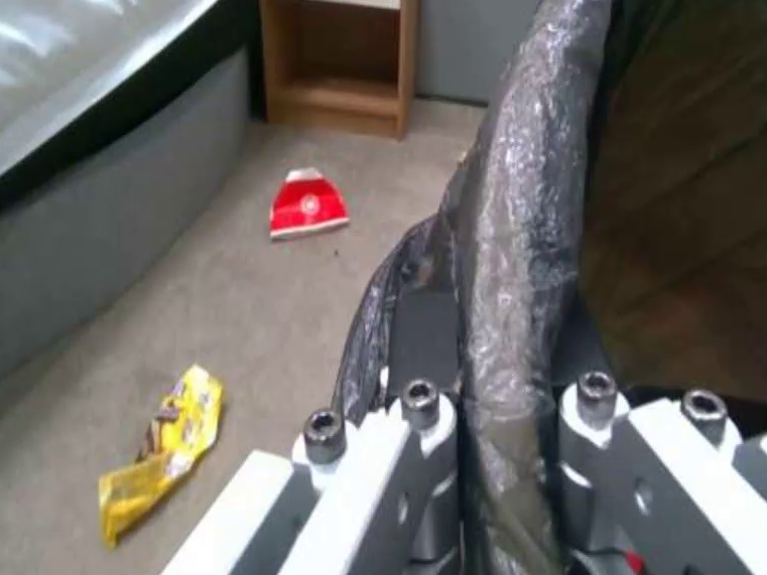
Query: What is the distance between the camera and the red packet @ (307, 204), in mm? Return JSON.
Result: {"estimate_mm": 1034}
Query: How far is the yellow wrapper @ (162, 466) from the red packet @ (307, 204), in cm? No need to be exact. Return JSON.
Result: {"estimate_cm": 53}
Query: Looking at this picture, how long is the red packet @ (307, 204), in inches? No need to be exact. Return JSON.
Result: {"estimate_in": 6}
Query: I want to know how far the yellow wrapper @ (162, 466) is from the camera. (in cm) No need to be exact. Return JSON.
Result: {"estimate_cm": 58}
